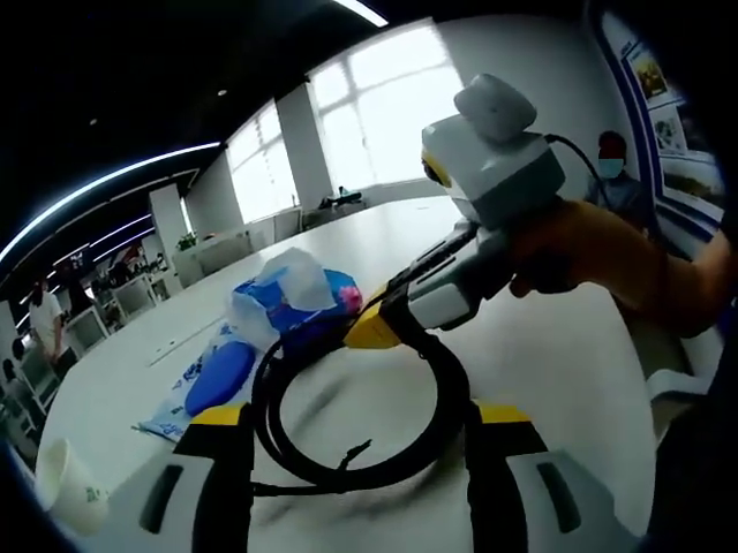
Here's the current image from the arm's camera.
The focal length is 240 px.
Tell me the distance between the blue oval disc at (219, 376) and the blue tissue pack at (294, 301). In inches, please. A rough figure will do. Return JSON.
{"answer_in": 4}

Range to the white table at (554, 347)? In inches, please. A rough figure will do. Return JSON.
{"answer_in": 7}

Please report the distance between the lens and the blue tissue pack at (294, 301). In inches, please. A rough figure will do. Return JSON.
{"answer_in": 9}

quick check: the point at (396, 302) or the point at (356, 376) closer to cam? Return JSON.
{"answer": "point at (396, 302)"}

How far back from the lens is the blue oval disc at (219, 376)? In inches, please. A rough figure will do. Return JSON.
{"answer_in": 8}

